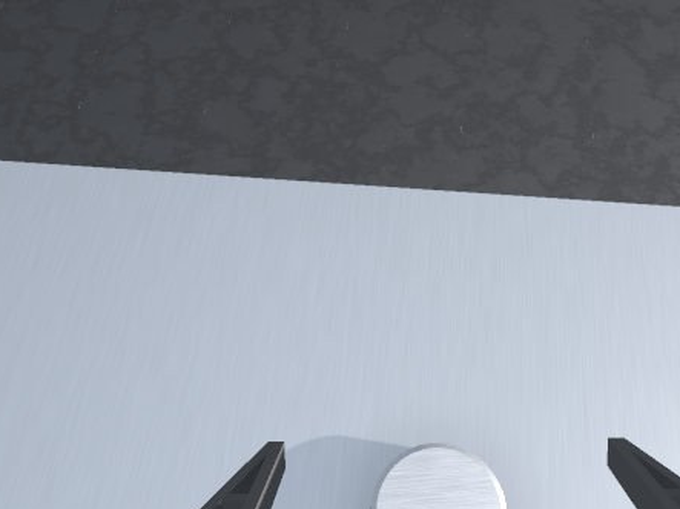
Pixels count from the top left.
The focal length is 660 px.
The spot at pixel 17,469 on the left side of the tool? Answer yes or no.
Yes
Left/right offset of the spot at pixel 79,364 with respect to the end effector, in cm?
Left: 24.5 cm
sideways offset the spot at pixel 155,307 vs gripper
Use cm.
Left: 19.5 cm
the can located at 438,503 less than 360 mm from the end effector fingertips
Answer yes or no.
Yes
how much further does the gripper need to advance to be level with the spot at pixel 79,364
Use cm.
~33.5 cm
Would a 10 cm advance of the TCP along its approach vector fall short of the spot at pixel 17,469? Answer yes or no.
Yes
